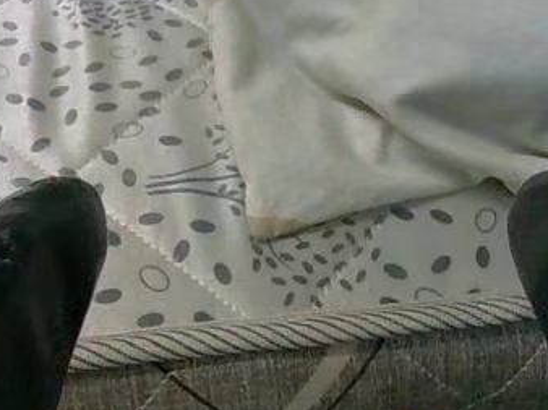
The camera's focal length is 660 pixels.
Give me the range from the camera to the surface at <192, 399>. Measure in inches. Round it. Close to 9 in.
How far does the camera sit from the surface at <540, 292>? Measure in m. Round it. The camera is 0.09 m from the surface at <540, 292>.
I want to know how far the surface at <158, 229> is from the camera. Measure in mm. Around 236 mm.
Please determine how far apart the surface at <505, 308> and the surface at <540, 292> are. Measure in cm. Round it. The distance is about 15 cm.
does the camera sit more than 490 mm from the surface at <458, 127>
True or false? false
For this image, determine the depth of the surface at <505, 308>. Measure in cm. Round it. About 23 cm.
